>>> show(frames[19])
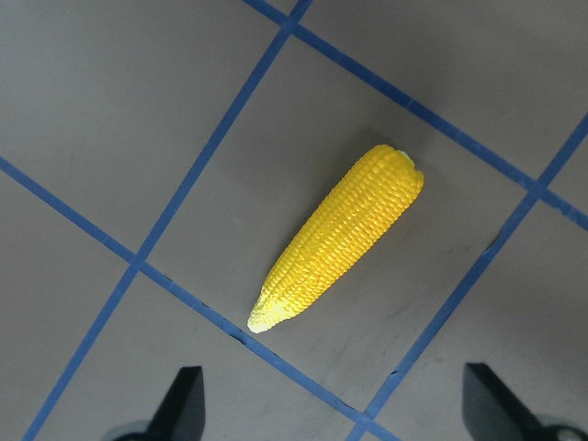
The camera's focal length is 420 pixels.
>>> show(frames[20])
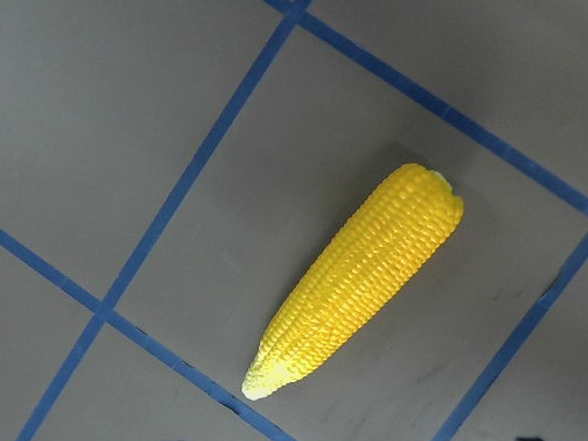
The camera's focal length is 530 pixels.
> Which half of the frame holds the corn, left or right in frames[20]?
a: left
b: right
b: right
